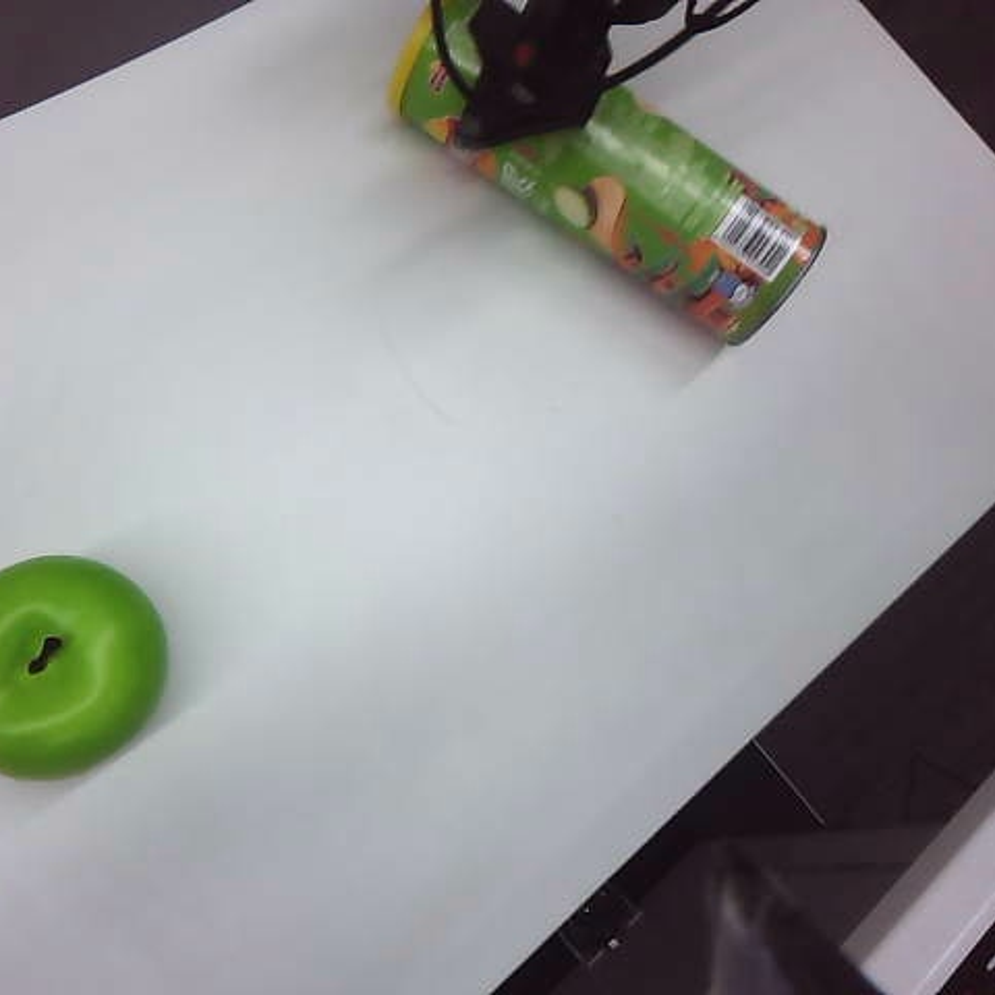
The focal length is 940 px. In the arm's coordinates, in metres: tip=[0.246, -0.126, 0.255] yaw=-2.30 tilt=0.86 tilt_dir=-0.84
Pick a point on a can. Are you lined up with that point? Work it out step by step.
Can: at (627, 181)
Spot straight below the gripper: (304, 846)
Offset right in the image: about 0.124 m
Offset up in the image: about 0.283 m
Image right, in the arm's axes = (cos(yaw), sin(yaw)) = (cos(-2.30), sin(-2.30)) = (-0.666, -0.746)
Image up, in the arm's axes = (-sin(yaw), cos(yaw)) = (0.746, -0.666)
Move = offset right * image right + offset up * image up = 0.124 * (-0.666, -0.746) + 0.283 * (0.746, -0.666) = (0.129, -0.281) m
New position = tip + move = (0.246, -0.126) + (0.129, -0.281) = (0.375, -0.407) m
Length of the move = sqrt(0.129^2 + (-0.281)^2) = 0.309 m
Lined up (within 0.02 m)? 0.309 >= 0.02, so no
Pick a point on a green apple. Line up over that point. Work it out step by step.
Green apple: at (50, 658)
Spot straight below the gripper: (304, 846)
Offset right in the image: about -0.092 m
Offset up in the image: about 0.060 m
Image right, in the arm's axes = (cos(yaw), sin(yaw)) = (cos(-2.30), sin(-2.30)) = (-0.666, -0.746)
Image up, in the arm's axes = (-sin(yaw), cos(yaw)) = (0.746, -0.666)
Move = offset right * image right + offset up * image up = -0.092 * (-0.666, -0.746) + 0.060 * (0.746, -0.666) = (0.106, 0.029) m
New position = tip + move = (0.246, -0.126) + (0.106, 0.029) = (0.352, -0.097) m
Length of the move = sqrt(0.106^2 + 0.029^2) = 0.110 m
Already lined up (within 0.02 m)? 0.110 >= 0.02, so no
